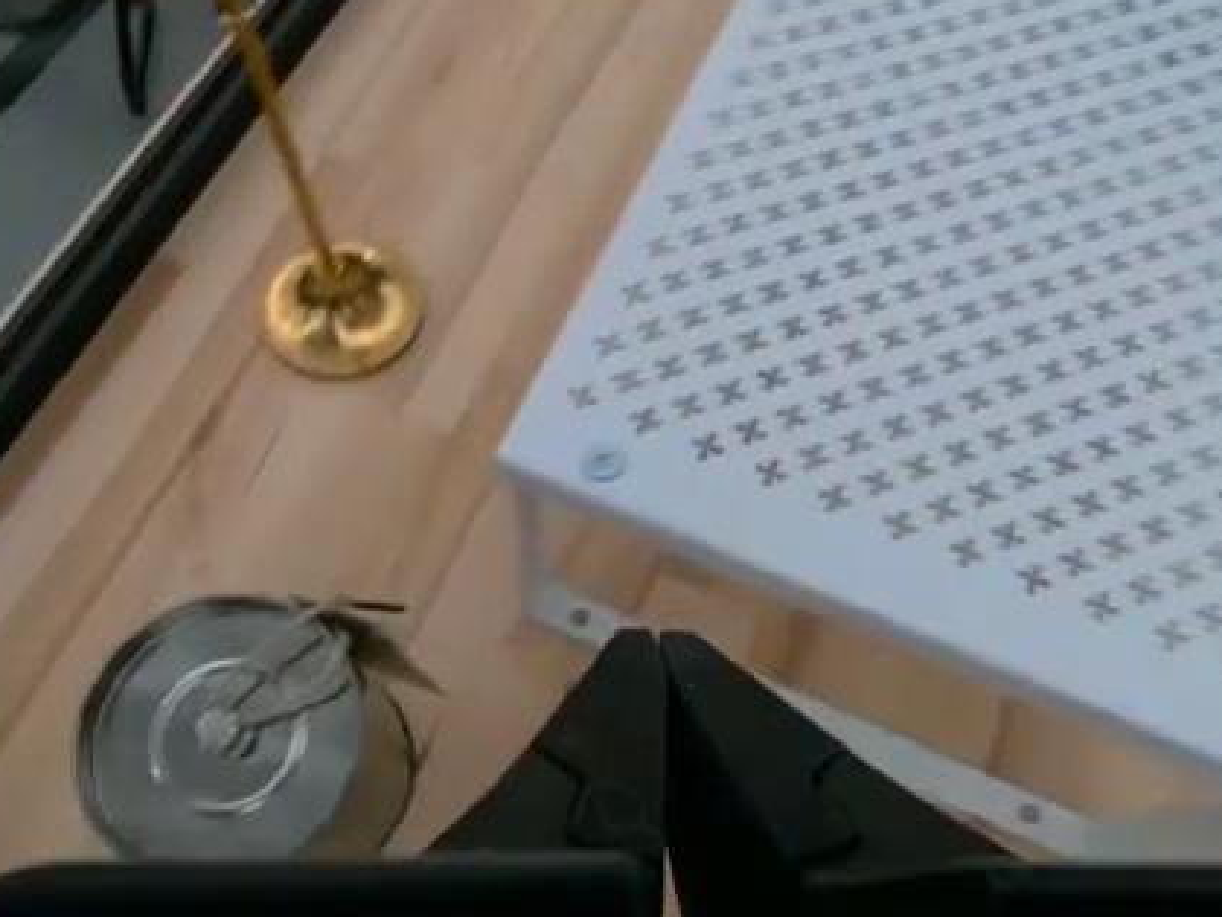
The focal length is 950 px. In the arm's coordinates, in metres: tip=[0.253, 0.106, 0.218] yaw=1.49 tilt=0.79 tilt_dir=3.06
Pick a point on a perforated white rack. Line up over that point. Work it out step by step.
Perforated white rack: pixel (1092, 365)
Where the gripper would land: (623, 808)
Gap right in the image ≈ 0.120 m
Gap up in the image ≈ 0.107 m
Image right, in the arm's axes = (cos(yaw), sin(yaw)) = (cos(1.49), sin(1.49)) = (0.081, 0.997)
Image up, in the arm's axes = (-sin(yaw), cos(yaw)) = (-0.997, 0.081)
Move = gap right × image right + gap up × image up = 0.120 × (0.081, 0.997) + 0.107 × (-0.997, 0.081) = (-0.097, 0.128) m
Goal = tip + move = (0.253, 0.106) + (-0.097, 0.128) = (0.156, 0.234) m
Distance to move = √((-0.097)² + 0.128²) = 0.161 m
Already lined up (within 0.02 m)? 0.161 ≥ 0.02, so no
